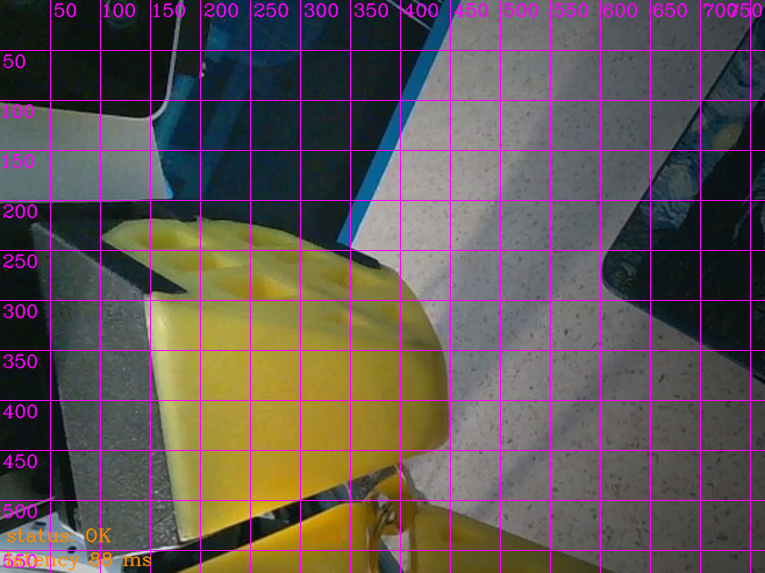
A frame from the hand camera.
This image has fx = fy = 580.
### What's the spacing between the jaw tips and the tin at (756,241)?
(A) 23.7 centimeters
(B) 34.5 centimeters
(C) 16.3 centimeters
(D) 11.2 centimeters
C

